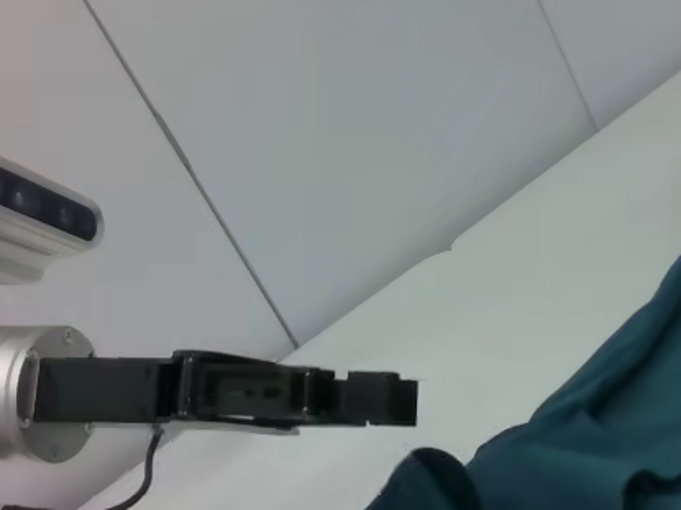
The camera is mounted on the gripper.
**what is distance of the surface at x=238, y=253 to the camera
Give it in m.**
Estimated at 0.871 m.

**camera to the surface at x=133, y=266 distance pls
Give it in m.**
About 0.833 m from the camera.

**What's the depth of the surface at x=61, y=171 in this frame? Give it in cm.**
80.1 cm from the camera.

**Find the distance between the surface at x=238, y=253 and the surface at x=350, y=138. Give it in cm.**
That's roughly 14.4 cm.

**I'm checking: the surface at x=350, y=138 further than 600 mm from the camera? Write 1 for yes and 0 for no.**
1

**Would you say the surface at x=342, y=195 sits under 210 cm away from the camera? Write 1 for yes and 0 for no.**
1

